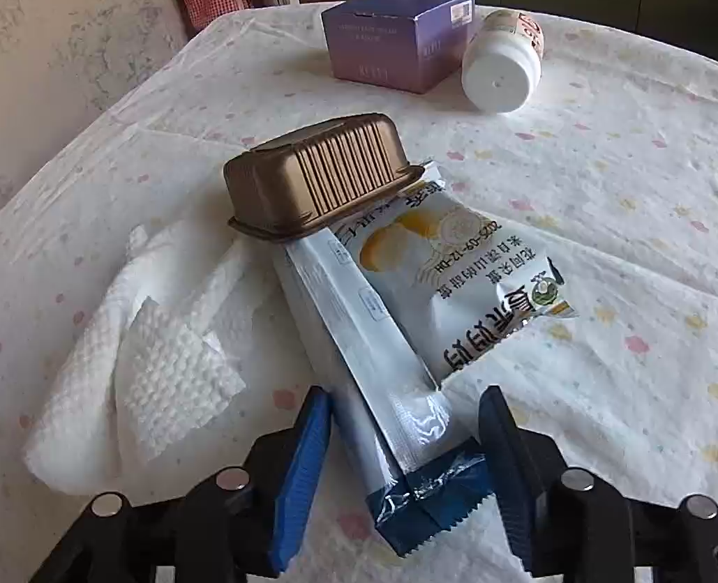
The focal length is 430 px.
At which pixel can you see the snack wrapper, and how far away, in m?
(414, 335), 0.124 m

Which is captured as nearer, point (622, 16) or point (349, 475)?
point (349, 475)

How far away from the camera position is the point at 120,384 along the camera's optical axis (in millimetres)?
116

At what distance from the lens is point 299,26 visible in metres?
0.360

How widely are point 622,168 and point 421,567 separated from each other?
0.658 ft

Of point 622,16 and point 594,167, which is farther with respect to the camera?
point 622,16

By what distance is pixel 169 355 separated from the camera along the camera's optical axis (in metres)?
0.120

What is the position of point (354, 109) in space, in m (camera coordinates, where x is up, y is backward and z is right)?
(0.114, -0.254, -0.005)

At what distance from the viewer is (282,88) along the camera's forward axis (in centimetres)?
29.4

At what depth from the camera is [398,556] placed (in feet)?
0.310

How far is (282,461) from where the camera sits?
0.286 ft

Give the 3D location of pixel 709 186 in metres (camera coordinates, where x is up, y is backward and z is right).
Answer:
(0.057, -0.166, 0.183)

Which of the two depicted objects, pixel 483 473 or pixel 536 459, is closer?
pixel 536 459

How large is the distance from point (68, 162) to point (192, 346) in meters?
0.315

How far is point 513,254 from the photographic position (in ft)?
0.412

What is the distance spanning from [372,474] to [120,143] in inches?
12.90

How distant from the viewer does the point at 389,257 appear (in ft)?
0.465

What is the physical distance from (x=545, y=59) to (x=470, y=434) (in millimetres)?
282
